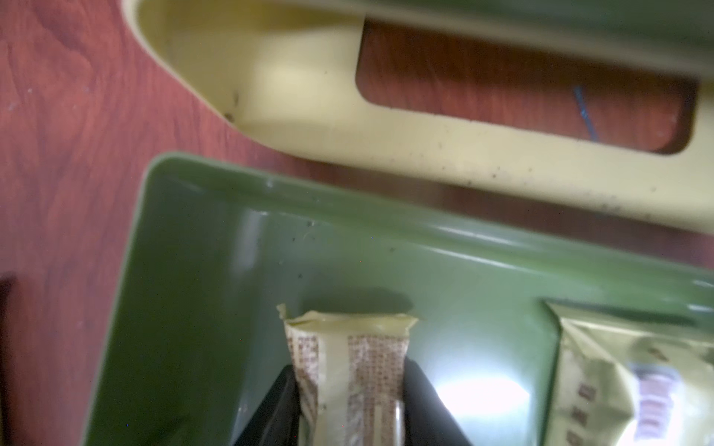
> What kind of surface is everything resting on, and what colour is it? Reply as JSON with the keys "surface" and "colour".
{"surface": "wood-grained tabletop", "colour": "reddish brown"}
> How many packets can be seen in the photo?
There are two packets.
> Can you measure the spot at (308,97) to the surface at (394,232)? Use inches.
2.4 in
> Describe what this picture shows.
A dark two-fingered gripper is at a small patterned packet in a green tray, with another packet to the right and a pale yellow item with a rectangular opening behind, all on a reddish-brown wooden surface.
> So which is further, the surface at (394,232) or the beige packet at (347,379)?
The surface at (394,232)
> Not the pixel distance, the real one: how far is the surface at (369,424) from the spot at (347,340)? Use inches.
1.0 in
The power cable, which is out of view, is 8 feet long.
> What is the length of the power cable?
8 feet
